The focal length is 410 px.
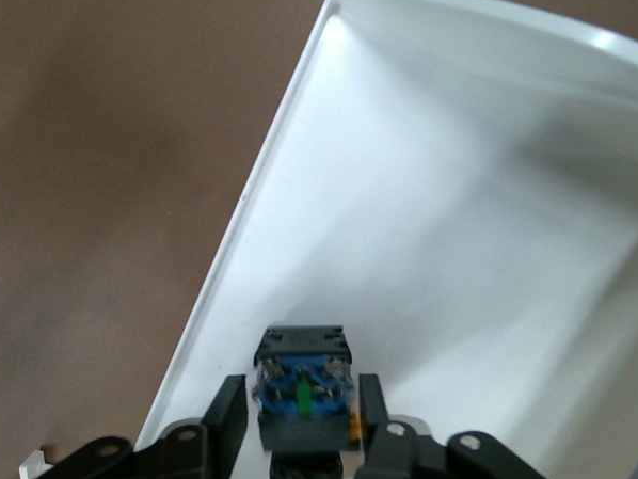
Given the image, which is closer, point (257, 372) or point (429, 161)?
point (257, 372)

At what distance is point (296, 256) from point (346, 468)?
0.301 feet

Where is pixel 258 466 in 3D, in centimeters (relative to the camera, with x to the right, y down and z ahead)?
(-2.7, 10.1, 18.1)

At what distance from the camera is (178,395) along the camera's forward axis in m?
0.20

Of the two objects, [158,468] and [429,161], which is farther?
[429,161]

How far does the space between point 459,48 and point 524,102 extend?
39 mm

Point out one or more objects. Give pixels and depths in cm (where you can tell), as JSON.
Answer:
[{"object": "drawer", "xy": [445, 202], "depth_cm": 18.7}, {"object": "yellow button", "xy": [355, 428]}]

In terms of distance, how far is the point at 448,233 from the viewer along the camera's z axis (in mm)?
189

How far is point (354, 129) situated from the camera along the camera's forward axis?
181mm

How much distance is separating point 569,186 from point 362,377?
12.8 cm

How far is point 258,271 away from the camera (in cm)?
19.4

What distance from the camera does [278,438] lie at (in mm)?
138

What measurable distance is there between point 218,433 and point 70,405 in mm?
146

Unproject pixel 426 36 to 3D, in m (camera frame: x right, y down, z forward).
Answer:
(0.044, -0.083, 0.168)

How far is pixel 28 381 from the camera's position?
0.719ft

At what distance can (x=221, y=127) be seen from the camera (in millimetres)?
192

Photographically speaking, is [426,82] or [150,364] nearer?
[426,82]

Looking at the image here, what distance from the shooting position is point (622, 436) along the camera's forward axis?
0.19 m
